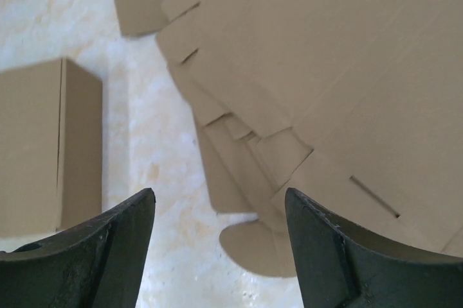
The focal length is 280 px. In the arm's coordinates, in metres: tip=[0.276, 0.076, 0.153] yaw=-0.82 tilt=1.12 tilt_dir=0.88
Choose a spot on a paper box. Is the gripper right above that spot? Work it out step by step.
Paper box: at (12, 147)
Where the gripper would land: (255, 206)
Offset right in the picture ≈ -0.245 m
Offset up in the picture ≈ 0.059 m
Picture right, in the arm's axes = (cos(yaw), sin(yaw)) = (cos(-0.82), sin(-0.82)) = (0.682, -0.731)
Picture up, in the arm's axes = (-sin(yaw), cos(yaw)) = (0.731, 0.682)
Move = offset right · picture right + offset up · picture up = -0.245 · (0.682, -0.731) + 0.059 · (0.731, 0.682) = (-0.124, 0.219) m
New position = tip + move = (0.276, 0.076) + (-0.124, 0.219) = (0.152, 0.295) m
Distance to move = √((-0.124)² + 0.219²) = 0.252 m
Lined up (within 0.02 m)? 0.252 ≥ 0.02, so no
